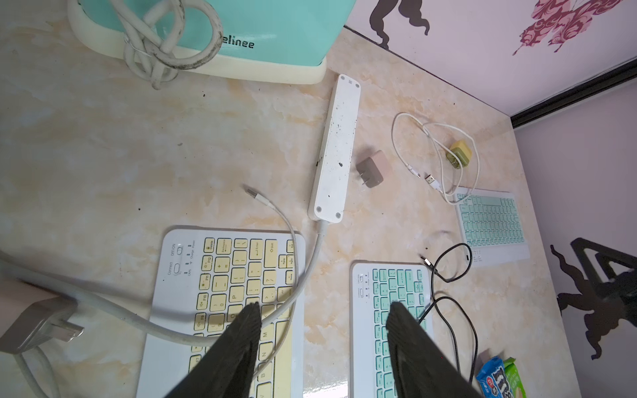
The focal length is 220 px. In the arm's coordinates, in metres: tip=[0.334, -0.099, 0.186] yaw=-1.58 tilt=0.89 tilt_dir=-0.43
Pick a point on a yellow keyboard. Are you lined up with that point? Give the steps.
Yellow keyboard: pixel (234, 272)
Where the gripper would land, going straight down: (250, 289)
Offset right in the image: about -0.019 m
Offset up in the image: about 0.017 m
Image right, in the arm's axes = (cos(yaw), sin(yaw)) = (cos(-1.58), sin(-1.58)) = (-0.009, -1.000)
Image up, in the arm's axes = (-sin(yaw), cos(yaw)) = (1.000, -0.009)
Move = offset right * image right + offset up * image up = -0.019 * (-0.009, -1.000) + 0.017 * (1.000, -0.009) = (0.017, 0.019) m
New position = tip + move = (0.334, -0.099) + (0.017, 0.019) = (0.351, -0.080) m
Length of the move = sqrt(0.017^2 + 0.019^2) = 0.025 m
Lined up (within 0.02 m)? 0.025 >= 0.02, so no
